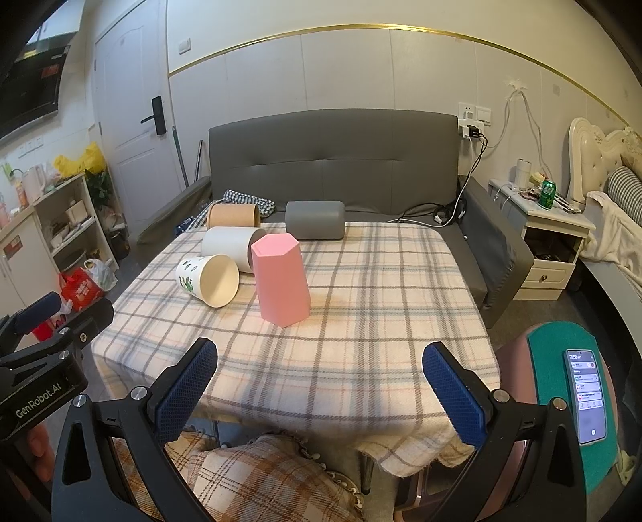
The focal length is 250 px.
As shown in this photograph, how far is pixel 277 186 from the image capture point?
106.2 centimetres

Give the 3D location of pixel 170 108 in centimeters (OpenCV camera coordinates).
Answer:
(-87.6, -93.4, 101.1)

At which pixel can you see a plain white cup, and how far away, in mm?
[232, 247], 344 mm

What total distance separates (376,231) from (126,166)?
73.70 inches

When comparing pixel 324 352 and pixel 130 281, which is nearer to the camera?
pixel 324 352

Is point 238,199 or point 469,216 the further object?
point 238,199

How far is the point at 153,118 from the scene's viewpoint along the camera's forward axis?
3.376ft

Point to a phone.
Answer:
(587, 396)

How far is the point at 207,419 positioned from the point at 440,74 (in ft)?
4.286

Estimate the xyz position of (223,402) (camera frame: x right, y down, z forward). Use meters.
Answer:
(-0.097, 0.132, 0.208)

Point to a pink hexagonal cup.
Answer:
[283, 279]

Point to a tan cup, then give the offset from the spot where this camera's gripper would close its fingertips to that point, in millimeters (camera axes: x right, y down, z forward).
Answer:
(234,216), offset (-156, -130, 286)

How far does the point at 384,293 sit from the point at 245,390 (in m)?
0.212

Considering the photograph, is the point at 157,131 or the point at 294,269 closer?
the point at 294,269

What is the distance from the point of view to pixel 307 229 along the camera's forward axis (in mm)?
428

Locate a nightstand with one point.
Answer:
[550, 249]

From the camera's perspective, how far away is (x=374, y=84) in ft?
2.737

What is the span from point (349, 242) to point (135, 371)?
0.397 meters

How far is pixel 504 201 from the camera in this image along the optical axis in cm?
80.9

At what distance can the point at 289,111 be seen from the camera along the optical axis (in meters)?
0.976

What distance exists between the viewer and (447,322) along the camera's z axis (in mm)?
271

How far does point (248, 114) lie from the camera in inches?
39.66

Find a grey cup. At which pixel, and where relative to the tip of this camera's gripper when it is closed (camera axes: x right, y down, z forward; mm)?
[315, 220], offset (-10, -120, 290)
